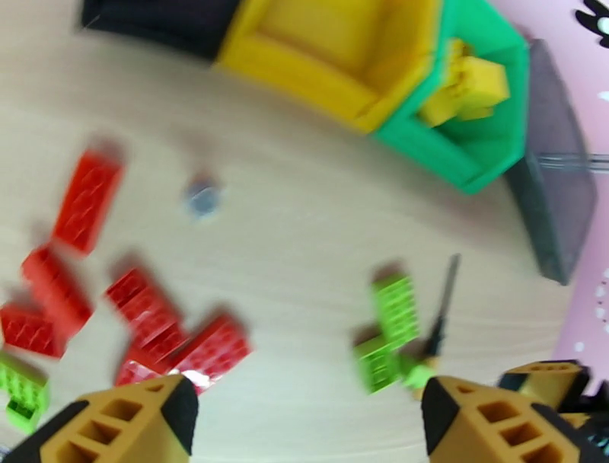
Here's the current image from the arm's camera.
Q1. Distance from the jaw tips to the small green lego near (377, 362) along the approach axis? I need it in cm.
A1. 12.9 centimetres

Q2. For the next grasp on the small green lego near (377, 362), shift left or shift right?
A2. right

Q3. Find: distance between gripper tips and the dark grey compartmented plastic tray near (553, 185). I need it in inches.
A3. 14.2 inches

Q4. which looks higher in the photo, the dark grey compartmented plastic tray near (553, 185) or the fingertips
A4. the dark grey compartmented plastic tray near (553, 185)

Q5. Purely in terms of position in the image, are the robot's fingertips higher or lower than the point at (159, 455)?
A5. higher

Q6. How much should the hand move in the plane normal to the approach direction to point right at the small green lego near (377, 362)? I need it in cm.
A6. right by 6.1 centimetres, down by 13.9 centimetres

